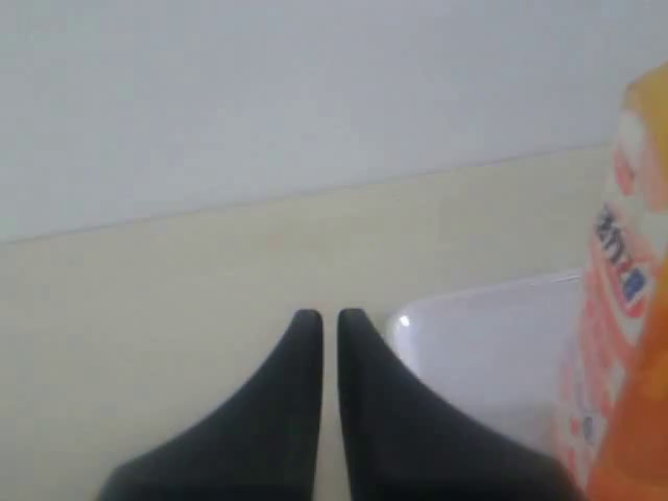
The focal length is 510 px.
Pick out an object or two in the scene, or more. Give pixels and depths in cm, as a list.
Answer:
- bottle (626, 314): 17.9 cm
- tray (491, 346): 33.9 cm

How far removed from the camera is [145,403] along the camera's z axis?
0.339 metres

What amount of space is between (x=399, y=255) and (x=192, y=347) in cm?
17.8

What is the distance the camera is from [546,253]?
0.405 metres

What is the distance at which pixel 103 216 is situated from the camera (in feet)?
1.726

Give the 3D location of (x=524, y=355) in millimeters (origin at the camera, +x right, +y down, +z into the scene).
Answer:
(122, 81, 329)

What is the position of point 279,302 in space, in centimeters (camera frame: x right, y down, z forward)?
(-4.1, 5.9, 40.1)

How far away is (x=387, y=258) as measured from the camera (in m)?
0.427

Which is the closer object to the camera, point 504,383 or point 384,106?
point 504,383

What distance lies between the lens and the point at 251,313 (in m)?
0.395

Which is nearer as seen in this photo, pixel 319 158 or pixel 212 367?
pixel 212 367

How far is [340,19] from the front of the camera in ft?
1.433

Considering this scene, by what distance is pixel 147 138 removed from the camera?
0.483 meters

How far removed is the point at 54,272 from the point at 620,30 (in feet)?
1.805

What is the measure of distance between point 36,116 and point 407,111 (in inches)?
13.29

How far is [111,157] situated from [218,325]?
21.3cm

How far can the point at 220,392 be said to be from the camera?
0.338 meters
